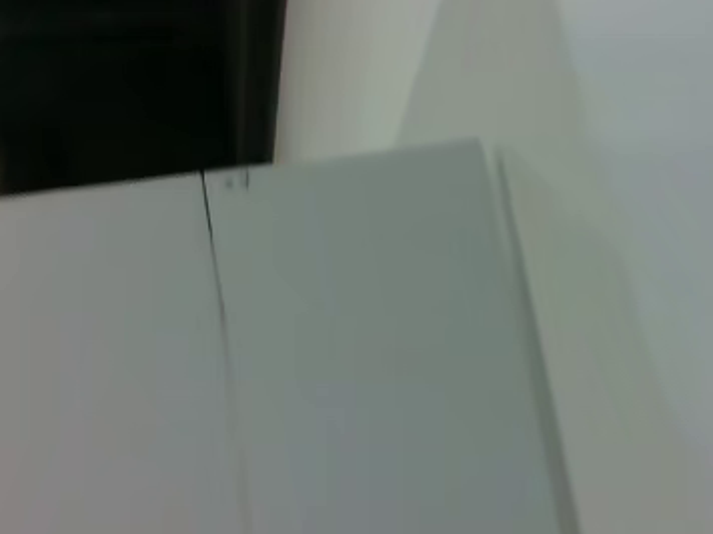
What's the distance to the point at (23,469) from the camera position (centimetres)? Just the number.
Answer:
138.1
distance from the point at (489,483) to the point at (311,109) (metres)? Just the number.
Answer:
1.437
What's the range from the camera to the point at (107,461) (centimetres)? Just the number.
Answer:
137.3
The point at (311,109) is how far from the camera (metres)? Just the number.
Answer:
2.614
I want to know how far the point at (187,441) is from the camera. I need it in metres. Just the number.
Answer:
1.370
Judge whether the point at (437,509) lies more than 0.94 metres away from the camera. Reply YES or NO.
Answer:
YES
